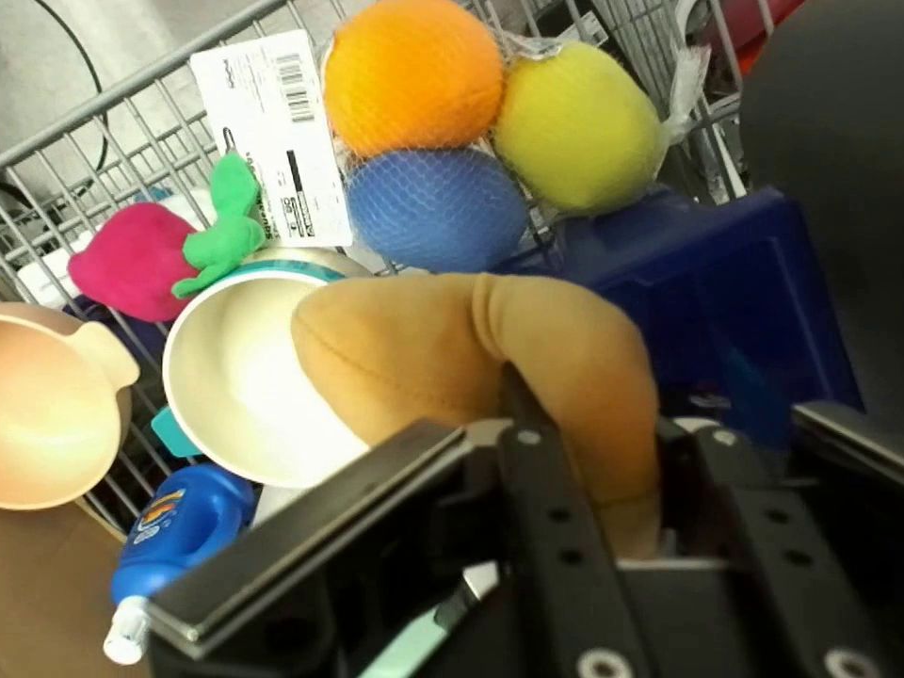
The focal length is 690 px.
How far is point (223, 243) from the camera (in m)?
0.344
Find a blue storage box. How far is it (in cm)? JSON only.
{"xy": [708, 269], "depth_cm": 23.7}
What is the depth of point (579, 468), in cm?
13.9
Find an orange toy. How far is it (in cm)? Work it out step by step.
Pixel: (415, 76)
Endpoints: (325, 84), (501, 64)
Span in the image = √((501 − 325)² + (84 − 64)²) = 177 px
Physical span ≈ 7.7 cm
Distance = focal length × physical span / span in the image = 690 × 7.7 / 177 = 30.0 cm
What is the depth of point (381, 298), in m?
0.184
